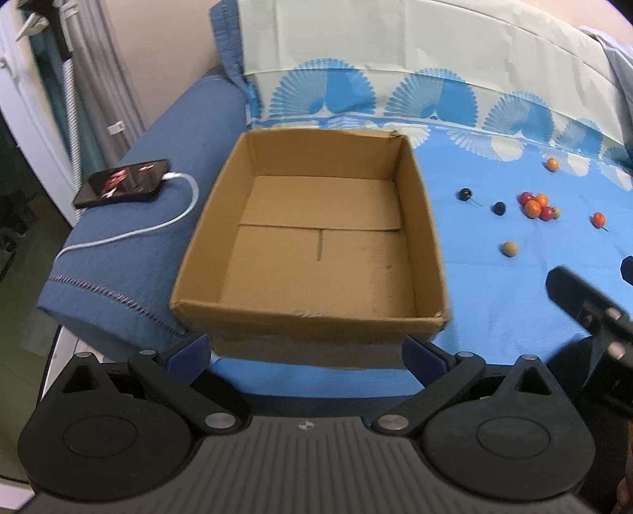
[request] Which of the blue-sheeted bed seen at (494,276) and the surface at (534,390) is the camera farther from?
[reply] The blue-sheeted bed seen at (494,276)
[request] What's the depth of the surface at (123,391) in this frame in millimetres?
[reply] About 81 mm
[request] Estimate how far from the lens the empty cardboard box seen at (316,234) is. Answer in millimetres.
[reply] About 463 mm
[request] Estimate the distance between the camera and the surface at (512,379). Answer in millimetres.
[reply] About 69 mm
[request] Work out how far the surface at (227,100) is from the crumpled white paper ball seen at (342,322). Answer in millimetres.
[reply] This photo doesn't show any crumpled white paper ball.
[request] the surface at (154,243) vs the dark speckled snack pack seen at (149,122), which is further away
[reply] I can't answer that: there isn't a dark speckled snack pack in the photo.
